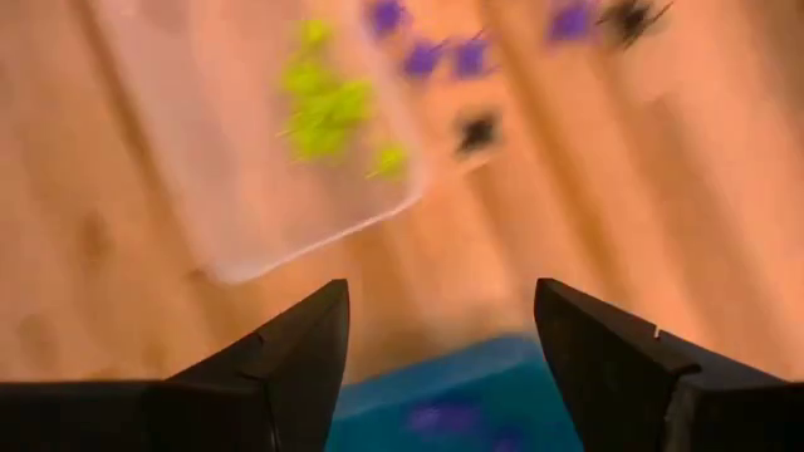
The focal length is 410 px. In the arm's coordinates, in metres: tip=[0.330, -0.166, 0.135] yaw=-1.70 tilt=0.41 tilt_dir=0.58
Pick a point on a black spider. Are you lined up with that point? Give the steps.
Black spider: pixel (632, 18)
Spot straight below the gripper: (491, 245)
Offset right in the picture ≈ 0.072 m
Offset up in the picture ≈ 0.122 m
Picture right, in the arm's axes = (cos(yaw), sin(yaw)) = (cos(-1.70), sin(-1.70)) = (-0.129, -0.992)
Picture up, in the arm's axes = (-sin(yaw), cos(yaw)) = (0.992, -0.129)
Move = offset right × picture right + offset up × picture up = 0.072 × (-0.129, -0.992) + 0.122 × (0.992, -0.129) = (0.112, -0.087) m
Target = tip + move = (0.330, -0.166) + (0.112, -0.087) = (0.442, -0.253) m
Distance to move = √(0.112² + (-0.087)²) = 0.142 m
Lined up (within 0.02 m)? 0.142 ≥ 0.02, so no
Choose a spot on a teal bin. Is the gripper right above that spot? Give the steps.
Teal bin: pixel (472, 401)
Spot straight below the gripper: (491, 245)
Offset right in the picture ≈ -0.010 m
Offset up in the picture ≈ -0.098 m
Picture right, in the arm's axes = (cos(yaw), sin(yaw)) = (cos(-1.70), sin(-1.70)) = (-0.129, -0.992)
Picture up, in the arm's axes = (-sin(yaw), cos(yaw)) = (0.992, -0.129)
Move = offset right × picture right + offset up × picture up = -0.010 × (-0.129, -0.992) + (-0.098) × (0.992, -0.129) = (-0.096, 0.023) m
Target = tip + move = (0.330, -0.166) + (-0.096, 0.023) = (0.234, -0.143) m
Distance to move = √((-0.096)² + 0.023²) = 0.099 m
Lined up (within 0.02 m)? 0.099 ≥ 0.02, so no
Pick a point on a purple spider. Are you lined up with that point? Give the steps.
Purple spider: pixel (422, 58)
Spot straight below the gripper: (491, 245)
Offset right in the picture ≈ -0.041 m
Offset up in the picture ≈ 0.111 m
Picture right, in the arm's axes = (cos(yaw), sin(yaw)) = (cos(-1.70), sin(-1.70)) = (-0.129, -0.992)
Picture up, in the arm's axes = (-sin(yaw), cos(yaw)) = (0.992, -0.129)
Move = offset right × picture right + offset up × picture up = -0.041 × (-0.129, -0.992) + 0.111 × (0.992, -0.129) = (0.115, 0.026) m
Target = tip + move = (0.330, -0.166) + (0.115, 0.026) = (0.445, -0.140) m
Distance to move = √(0.115² + 0.026²) = 0.118 m
Lined up (within 0.02 m)? 0.118 ≥ 0.02, so no
